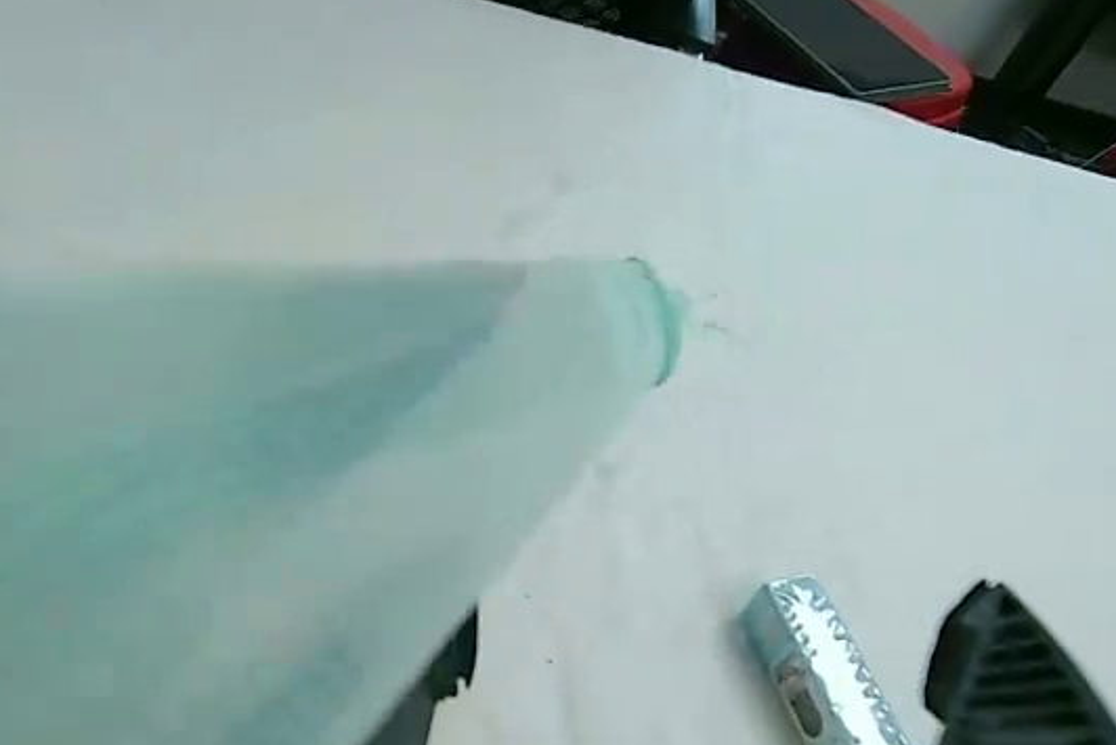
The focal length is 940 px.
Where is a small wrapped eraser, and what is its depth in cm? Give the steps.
Position in the image: (827, 697)
Edges: (793, 722), (874, 682)
Apparent size = √((874 − 793)² + (722 − 682)²) = 90 px
True size ≈ 2.0 cm
Distance = focal length × true size ÷ apparent size = 940 × 2.0 ÷ 90 = 20.9 cm
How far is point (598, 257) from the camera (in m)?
0.310
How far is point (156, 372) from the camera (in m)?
0.226
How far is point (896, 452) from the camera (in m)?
0.289
